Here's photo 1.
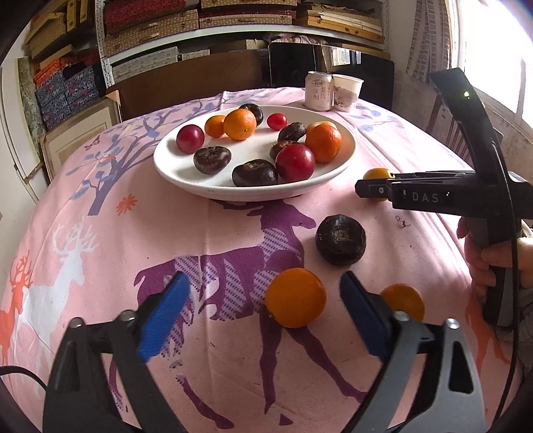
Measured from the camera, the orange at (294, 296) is 4.2 in away.
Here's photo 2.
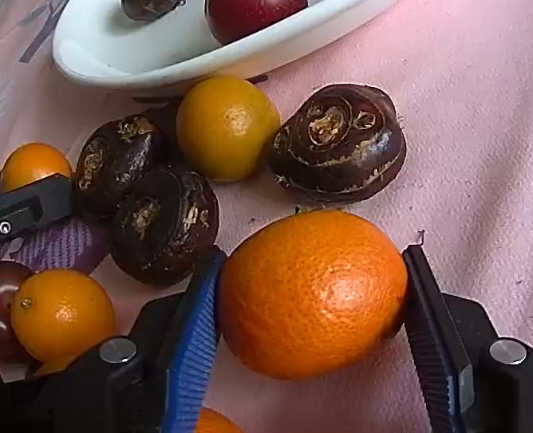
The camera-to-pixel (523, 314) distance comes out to 4.3 in.
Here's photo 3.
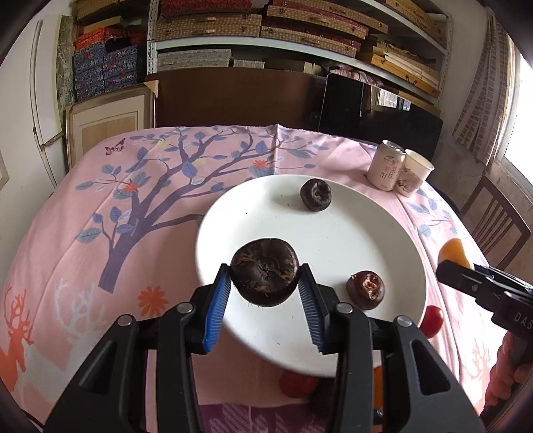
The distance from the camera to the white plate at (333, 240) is 9.5 in.
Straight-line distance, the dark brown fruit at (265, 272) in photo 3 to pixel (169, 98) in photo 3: 43.2 in.
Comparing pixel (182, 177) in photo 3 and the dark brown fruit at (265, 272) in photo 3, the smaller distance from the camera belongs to the dark brown fruit at (265, 272) in photo 3.
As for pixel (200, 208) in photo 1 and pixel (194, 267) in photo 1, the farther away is pixel (200, 208) in photo 1.
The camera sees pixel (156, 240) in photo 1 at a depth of 6.7 in.
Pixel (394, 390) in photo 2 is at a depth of 4.6 in.
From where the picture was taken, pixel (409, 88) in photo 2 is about 6.5 in away.
